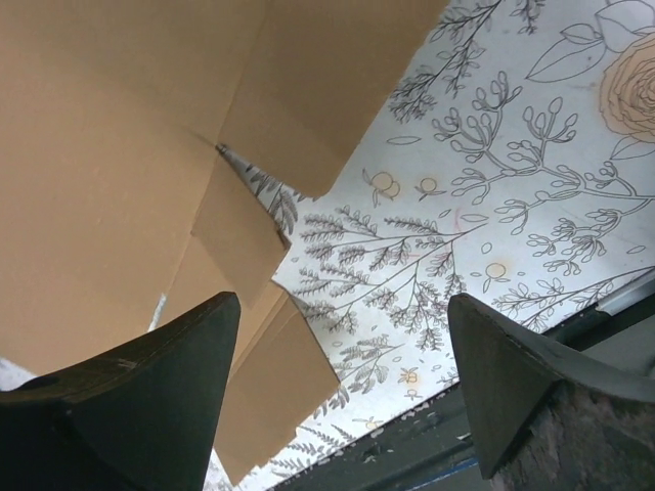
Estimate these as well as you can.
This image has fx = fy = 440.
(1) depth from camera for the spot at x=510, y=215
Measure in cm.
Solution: 19.1 centimetres
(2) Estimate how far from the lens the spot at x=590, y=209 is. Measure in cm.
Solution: 17.9 centimetres
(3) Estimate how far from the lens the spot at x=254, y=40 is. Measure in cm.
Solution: 17.7 centimetres
